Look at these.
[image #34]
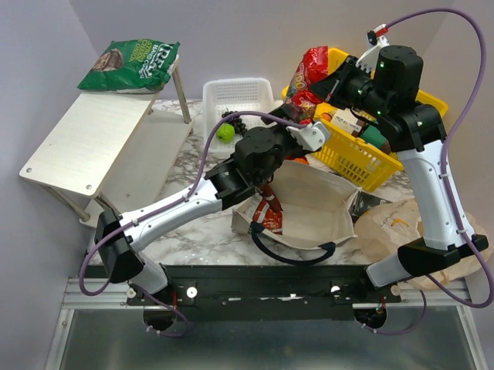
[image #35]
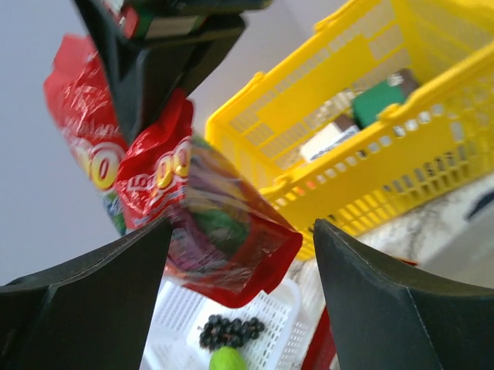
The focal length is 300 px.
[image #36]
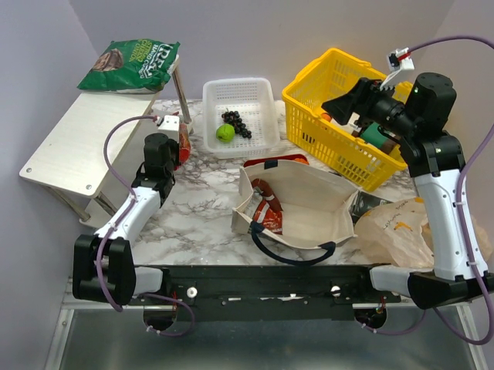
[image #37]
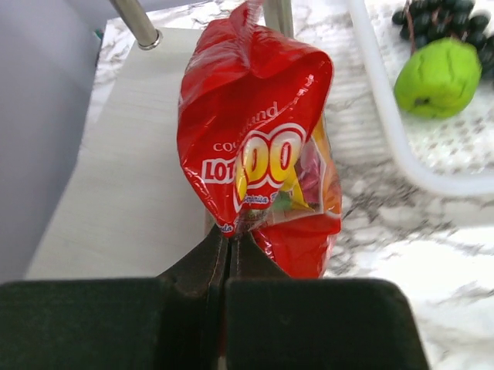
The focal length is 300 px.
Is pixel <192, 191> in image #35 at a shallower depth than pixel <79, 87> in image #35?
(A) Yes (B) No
A

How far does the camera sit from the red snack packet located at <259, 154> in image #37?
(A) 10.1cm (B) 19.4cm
A

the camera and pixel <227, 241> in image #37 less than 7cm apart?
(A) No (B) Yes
A

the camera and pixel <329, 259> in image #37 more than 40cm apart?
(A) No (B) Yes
A

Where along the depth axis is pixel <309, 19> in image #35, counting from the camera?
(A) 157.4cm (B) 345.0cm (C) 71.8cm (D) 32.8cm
C

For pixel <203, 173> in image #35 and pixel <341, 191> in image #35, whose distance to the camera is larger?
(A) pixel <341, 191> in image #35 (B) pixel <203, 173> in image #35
A

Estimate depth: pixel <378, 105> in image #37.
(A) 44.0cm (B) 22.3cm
B

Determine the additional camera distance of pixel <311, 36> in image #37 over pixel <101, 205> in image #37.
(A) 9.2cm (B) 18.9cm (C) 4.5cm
A

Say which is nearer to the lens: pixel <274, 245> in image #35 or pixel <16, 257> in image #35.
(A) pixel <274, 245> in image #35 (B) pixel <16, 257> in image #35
A

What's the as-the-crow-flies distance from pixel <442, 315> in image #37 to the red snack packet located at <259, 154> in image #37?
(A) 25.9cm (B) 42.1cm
A

